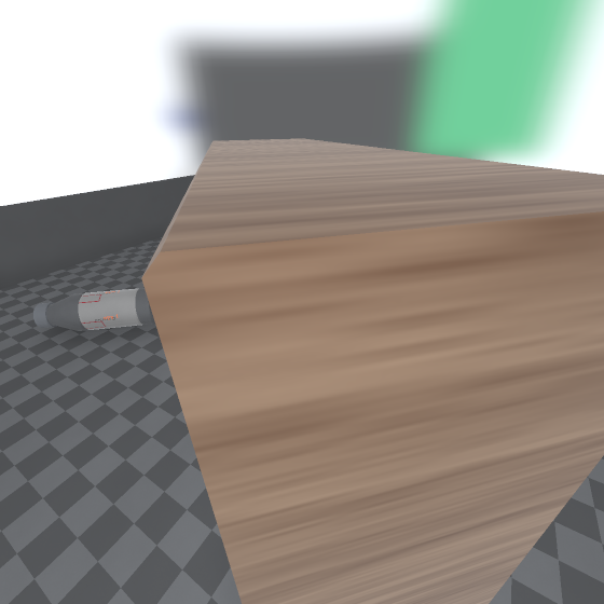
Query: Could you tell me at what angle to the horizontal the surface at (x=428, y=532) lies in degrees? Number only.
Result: 90
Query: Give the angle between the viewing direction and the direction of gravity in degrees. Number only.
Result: 60
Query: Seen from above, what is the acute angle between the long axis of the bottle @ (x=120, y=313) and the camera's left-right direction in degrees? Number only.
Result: 9
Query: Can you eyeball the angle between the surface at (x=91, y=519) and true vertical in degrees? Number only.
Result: 90
